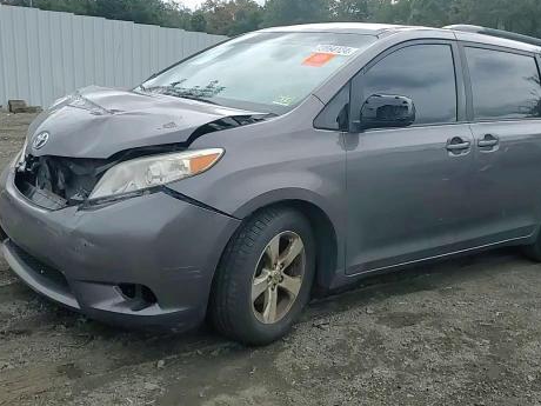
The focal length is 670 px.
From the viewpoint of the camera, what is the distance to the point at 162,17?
44.3m

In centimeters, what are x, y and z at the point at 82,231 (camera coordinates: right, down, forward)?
(-86, 13, 309)

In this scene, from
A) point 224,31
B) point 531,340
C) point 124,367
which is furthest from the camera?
point 224,31

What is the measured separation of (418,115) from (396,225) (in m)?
0.74

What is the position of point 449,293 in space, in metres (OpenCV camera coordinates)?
(1.26, 0.64, 4.64)

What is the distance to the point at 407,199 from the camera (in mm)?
4055

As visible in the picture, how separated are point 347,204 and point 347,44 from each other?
108cm

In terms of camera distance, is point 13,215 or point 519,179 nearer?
point 13,215

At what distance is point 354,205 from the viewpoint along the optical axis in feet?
12.4

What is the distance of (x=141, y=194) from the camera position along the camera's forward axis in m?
3.10

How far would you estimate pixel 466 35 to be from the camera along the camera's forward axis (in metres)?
4.79

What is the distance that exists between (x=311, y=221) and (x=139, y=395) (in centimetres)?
132

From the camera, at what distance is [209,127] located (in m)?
3.32

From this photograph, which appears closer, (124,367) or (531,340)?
(124,367)

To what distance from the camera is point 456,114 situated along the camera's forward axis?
4.48m

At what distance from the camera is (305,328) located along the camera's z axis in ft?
12.5

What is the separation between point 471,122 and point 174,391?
2.75m

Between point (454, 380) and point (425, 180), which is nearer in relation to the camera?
point (454, 380)

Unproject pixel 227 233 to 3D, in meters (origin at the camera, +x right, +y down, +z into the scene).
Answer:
(-0.21, 0.15, 3.20)

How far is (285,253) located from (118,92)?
1.54m

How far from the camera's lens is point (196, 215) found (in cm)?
311

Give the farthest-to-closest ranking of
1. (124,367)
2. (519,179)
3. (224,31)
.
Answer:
(224,31), (519,179), (124,367)

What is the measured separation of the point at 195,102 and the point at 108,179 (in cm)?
92
